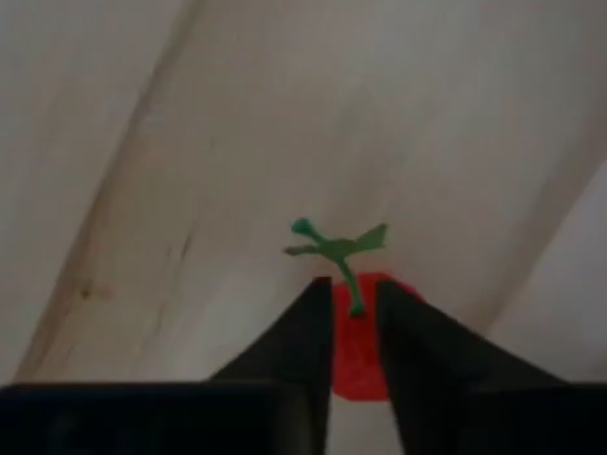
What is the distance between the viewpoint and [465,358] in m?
0.064

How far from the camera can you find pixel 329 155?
0.131 meters

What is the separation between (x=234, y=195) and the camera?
132 mm

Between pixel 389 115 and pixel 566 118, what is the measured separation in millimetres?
58

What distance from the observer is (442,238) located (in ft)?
0.457

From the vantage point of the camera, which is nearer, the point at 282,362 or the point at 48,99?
the point at 282,362

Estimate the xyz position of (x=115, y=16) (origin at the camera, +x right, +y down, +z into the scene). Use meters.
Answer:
(-0.053, -0.059, 0.119)

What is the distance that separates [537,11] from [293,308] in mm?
117

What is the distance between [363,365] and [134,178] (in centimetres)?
8.7

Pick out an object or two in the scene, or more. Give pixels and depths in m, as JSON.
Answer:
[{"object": "green stem", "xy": [341, 248], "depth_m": 0.138}]

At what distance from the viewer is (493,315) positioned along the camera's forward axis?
0.482ft

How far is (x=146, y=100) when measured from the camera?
4.89 inches

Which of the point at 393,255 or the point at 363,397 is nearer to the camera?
the point at 363,397

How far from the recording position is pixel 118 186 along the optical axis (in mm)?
129

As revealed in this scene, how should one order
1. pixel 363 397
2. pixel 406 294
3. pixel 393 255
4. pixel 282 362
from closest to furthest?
1. pixel 282 362
2. pixel 406 294
3. pixel 363 397
4. pixel 393 255

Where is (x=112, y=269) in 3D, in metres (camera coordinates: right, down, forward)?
(-0.061, 0.013, 0.135)

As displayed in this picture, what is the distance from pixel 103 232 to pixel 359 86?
9.1cm

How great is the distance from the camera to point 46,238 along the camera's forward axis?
132mm
